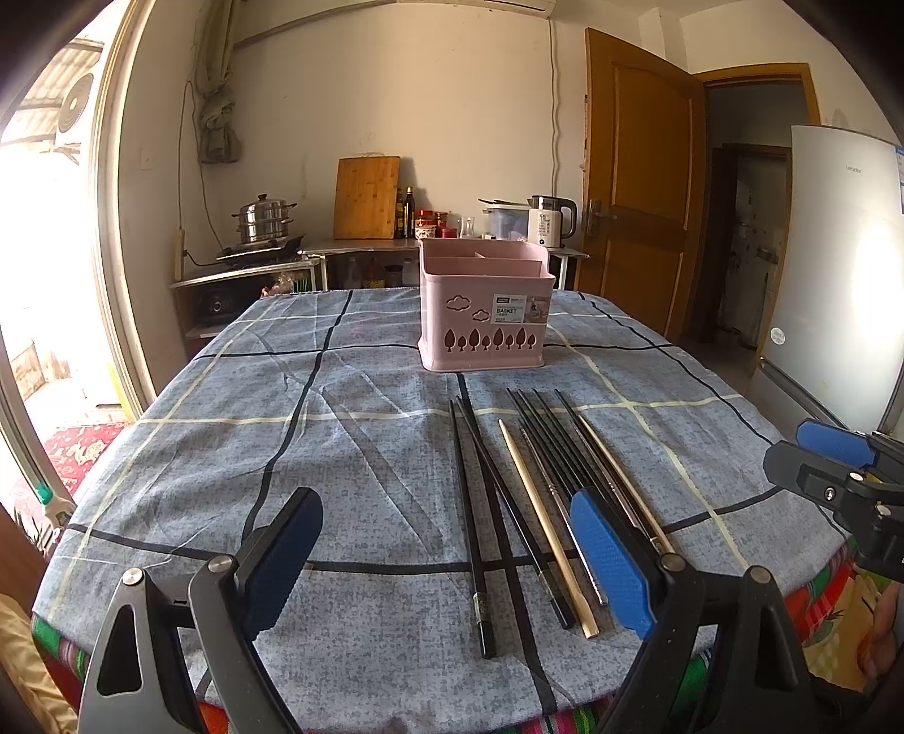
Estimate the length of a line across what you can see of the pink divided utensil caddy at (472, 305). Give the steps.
Actual size ≈ 14.4 cm
Edge pixels: (421, 304), (549, 307)
Size in pixels = sqrt((549 - 421)^2 + (307 - 304)^2) = 128 px
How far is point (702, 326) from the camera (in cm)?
257.5
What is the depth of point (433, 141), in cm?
140.0
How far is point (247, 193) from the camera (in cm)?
137.4
